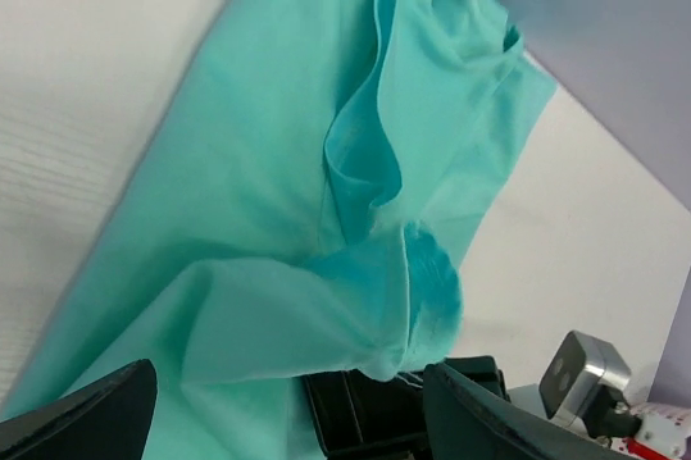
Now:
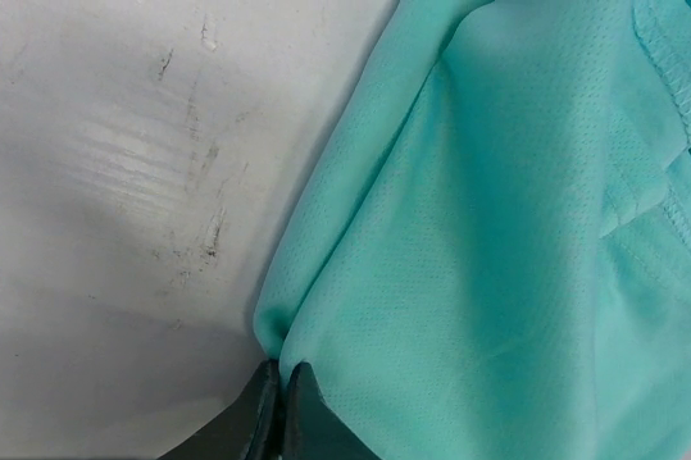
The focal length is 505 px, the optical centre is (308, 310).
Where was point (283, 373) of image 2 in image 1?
on the gripper
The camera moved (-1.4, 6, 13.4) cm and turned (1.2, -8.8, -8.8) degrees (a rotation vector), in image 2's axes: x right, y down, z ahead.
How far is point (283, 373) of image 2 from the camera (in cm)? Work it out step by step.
Match in image 1: it moves with the camera, so can't triangulate
Depth ≈ 13.2 cm
